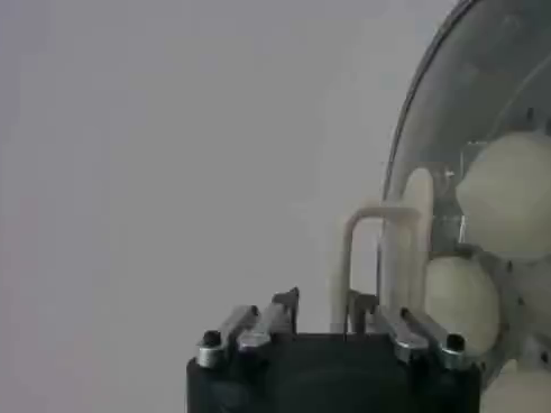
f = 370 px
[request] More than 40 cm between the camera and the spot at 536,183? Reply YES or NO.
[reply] NO.
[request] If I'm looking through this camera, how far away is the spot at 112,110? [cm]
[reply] 49.0
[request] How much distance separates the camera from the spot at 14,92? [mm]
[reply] 495
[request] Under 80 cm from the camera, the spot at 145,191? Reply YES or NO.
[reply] YES.
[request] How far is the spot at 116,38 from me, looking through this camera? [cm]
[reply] 48.6
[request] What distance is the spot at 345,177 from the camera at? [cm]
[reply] 48.8
